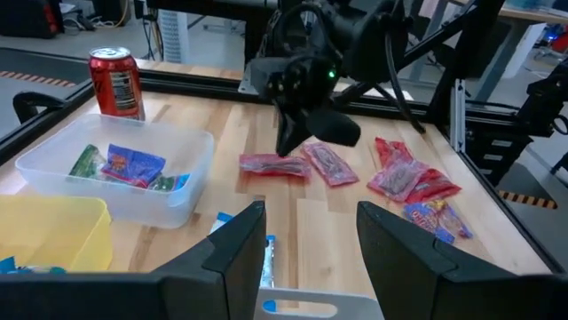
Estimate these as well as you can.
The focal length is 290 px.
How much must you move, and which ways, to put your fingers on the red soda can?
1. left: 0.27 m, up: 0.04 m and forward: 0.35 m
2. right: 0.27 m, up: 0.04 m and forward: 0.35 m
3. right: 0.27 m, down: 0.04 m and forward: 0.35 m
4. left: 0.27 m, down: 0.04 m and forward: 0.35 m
1.
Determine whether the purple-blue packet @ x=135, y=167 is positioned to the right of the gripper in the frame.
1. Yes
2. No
2.
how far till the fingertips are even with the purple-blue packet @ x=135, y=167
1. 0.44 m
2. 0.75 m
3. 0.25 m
3.
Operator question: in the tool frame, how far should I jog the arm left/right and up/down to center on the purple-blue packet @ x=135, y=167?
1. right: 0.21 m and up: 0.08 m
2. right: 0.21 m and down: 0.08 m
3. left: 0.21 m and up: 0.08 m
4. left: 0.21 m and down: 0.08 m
4.
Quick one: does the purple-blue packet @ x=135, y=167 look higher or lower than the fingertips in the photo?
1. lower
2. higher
2.
